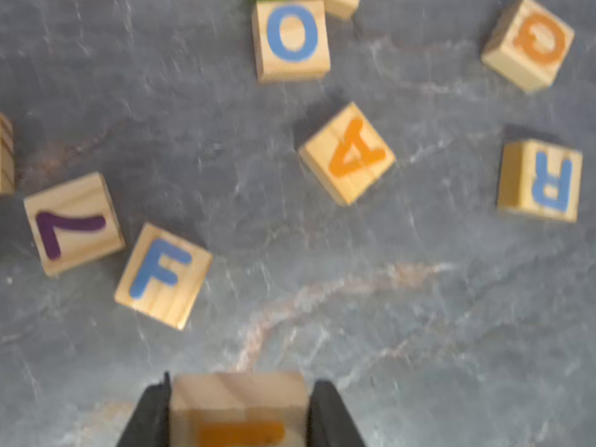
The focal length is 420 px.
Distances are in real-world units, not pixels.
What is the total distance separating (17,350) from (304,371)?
0.393ft

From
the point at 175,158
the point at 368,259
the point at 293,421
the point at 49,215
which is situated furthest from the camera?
the point at 368,259

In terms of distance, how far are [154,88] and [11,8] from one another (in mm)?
69

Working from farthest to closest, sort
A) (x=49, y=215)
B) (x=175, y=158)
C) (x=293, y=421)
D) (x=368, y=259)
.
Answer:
(x=368, y=259), (x=175, y=158), (x=49, y=215), (x=293, y=421)

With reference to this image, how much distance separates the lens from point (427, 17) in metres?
0.212

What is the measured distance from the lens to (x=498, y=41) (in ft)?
0.691

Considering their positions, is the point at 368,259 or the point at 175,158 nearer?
the point at 175,158

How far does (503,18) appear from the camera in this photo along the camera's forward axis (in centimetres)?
21.7

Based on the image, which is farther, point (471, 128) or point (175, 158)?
point (471, 128)

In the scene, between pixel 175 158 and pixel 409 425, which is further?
pixel 409 425

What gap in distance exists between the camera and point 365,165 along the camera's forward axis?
0.614 ft

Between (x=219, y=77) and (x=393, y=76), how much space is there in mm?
84

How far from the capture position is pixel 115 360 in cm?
17.2

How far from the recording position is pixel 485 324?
0.221m

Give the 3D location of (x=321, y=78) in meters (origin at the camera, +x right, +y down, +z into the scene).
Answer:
(0.010, -0.064, 0.196)

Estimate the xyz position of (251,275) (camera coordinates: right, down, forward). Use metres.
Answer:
(-0.021, 0.021, 0.188)

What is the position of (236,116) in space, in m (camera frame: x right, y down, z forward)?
(-0.028, -0.045, 0.185)

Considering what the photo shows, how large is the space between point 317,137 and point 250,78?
4.0 cm

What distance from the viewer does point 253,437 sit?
8.2 cm

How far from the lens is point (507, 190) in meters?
0.219

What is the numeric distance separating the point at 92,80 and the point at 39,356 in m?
0.109

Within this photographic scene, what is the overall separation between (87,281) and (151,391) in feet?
0.320

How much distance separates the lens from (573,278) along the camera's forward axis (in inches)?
9.25
